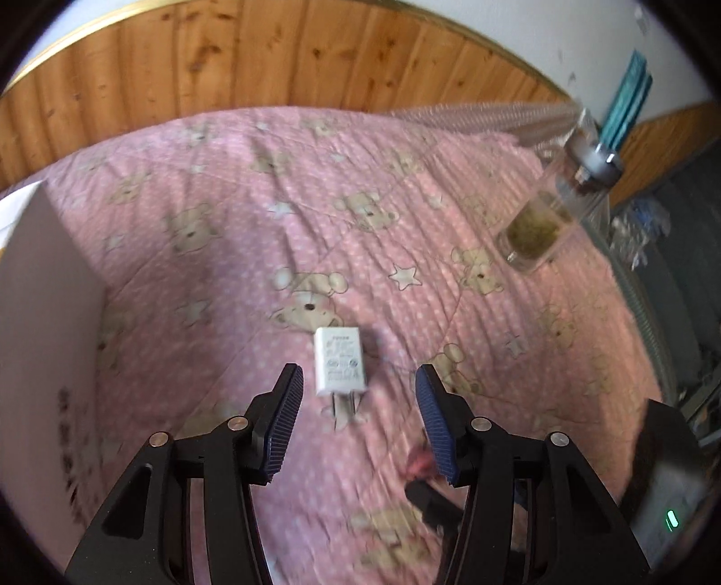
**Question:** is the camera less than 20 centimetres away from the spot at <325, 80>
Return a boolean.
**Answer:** False

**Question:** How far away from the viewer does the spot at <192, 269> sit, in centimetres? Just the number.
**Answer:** 19.6

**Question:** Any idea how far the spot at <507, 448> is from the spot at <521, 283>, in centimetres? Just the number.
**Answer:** 26.9

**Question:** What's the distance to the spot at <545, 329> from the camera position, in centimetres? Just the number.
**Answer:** 25.4

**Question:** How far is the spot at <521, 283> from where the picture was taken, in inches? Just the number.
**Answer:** 11.0

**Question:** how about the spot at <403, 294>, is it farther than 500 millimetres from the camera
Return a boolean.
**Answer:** False

